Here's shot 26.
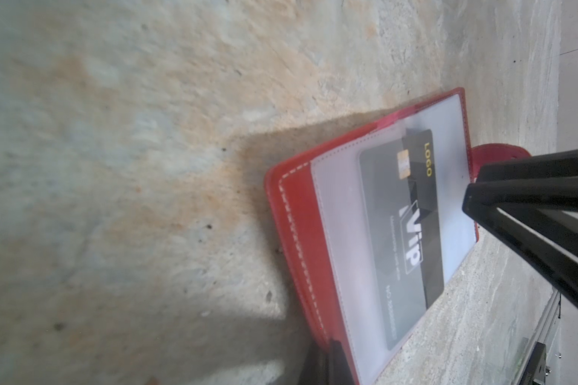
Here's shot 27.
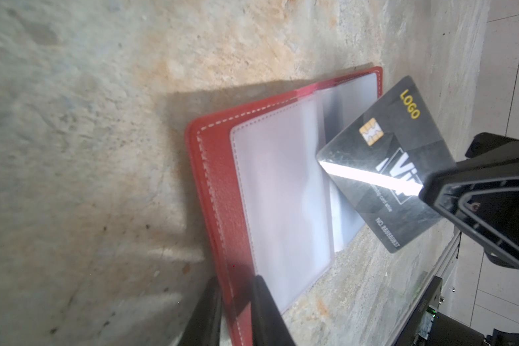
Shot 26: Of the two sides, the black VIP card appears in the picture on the right.
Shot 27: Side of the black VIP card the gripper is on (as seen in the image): left
